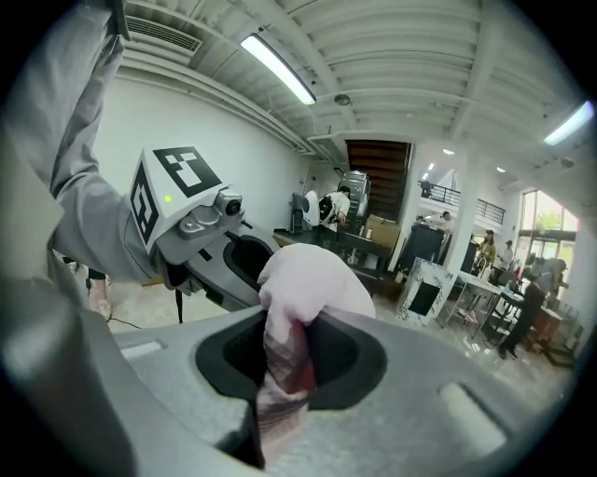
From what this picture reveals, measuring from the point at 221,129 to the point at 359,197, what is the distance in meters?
2.735

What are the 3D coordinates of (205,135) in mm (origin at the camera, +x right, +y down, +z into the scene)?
(-1417, -1600, 1758)

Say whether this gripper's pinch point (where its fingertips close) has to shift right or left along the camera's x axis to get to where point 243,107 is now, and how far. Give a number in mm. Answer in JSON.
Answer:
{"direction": "left", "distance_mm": 798}

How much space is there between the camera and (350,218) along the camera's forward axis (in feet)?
8.476

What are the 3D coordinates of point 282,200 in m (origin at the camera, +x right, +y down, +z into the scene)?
(-0.321, -0.908, 3.619)

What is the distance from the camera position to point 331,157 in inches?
139.22

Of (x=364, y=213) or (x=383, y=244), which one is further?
(x=364, y=213)

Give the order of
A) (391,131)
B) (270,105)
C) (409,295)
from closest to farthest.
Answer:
(409,295) < (391,131) < (270,105)

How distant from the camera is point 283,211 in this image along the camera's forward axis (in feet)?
12.268

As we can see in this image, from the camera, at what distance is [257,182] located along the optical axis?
287.2cm

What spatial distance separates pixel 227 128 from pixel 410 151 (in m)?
3.414

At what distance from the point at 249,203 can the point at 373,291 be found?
274.7 centimetres

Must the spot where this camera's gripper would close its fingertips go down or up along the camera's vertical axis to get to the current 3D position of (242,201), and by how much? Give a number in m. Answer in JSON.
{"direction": "up", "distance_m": 0.733}

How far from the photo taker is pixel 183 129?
4.774ft

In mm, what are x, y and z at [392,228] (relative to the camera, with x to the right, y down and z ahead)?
(1543, -107, 1970)

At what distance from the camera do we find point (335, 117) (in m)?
2.135

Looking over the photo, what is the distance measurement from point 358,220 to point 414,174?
1288mm

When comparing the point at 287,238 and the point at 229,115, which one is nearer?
the point at 229,115

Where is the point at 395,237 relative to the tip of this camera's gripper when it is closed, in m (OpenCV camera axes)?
(1.623, -0.027, 1.861)

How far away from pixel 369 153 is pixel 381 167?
40.4cm

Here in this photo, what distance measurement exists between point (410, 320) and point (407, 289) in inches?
16.79

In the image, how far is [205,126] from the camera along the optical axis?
1.689 metres

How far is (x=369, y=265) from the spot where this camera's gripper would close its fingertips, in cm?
270.1

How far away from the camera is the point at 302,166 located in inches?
152.22

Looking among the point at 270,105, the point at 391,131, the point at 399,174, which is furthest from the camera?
the point at 399,174

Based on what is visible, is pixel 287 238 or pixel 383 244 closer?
pixel 383 244

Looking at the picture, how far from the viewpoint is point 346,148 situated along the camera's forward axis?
2.790 m
